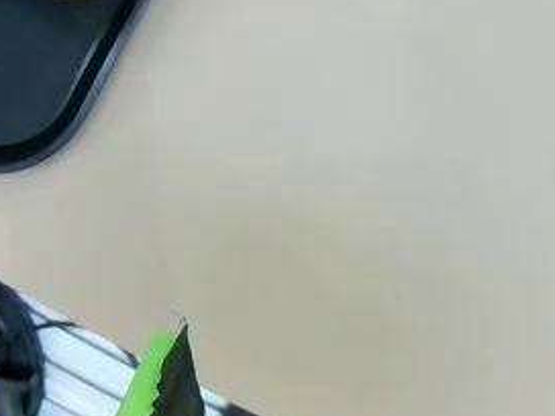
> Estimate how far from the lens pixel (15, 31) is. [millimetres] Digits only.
372
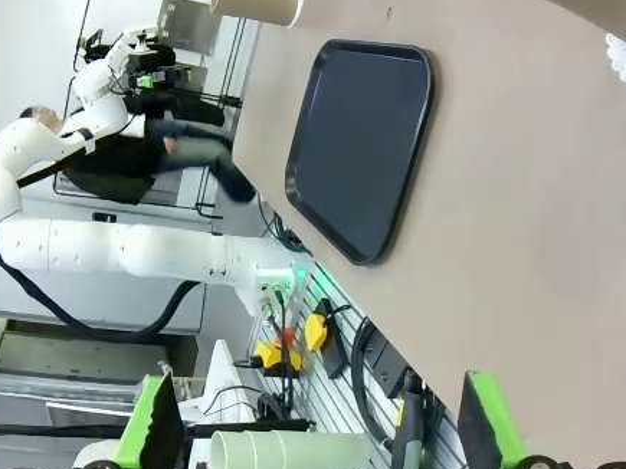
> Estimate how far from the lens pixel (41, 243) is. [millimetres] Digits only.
936
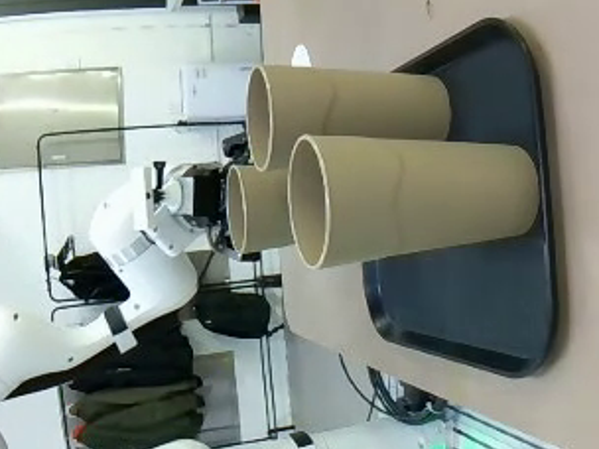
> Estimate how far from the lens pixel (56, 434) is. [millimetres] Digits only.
3947
